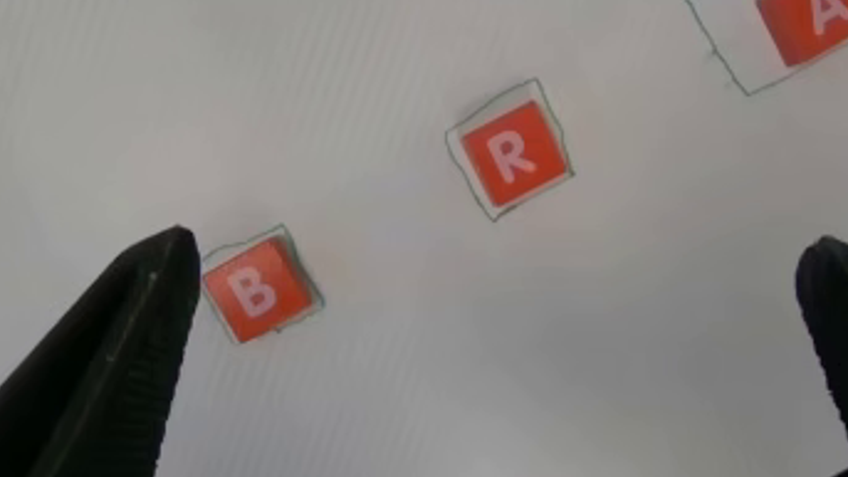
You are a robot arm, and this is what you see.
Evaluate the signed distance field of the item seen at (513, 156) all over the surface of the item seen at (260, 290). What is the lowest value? 74 mm
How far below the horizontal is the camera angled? 85 deg
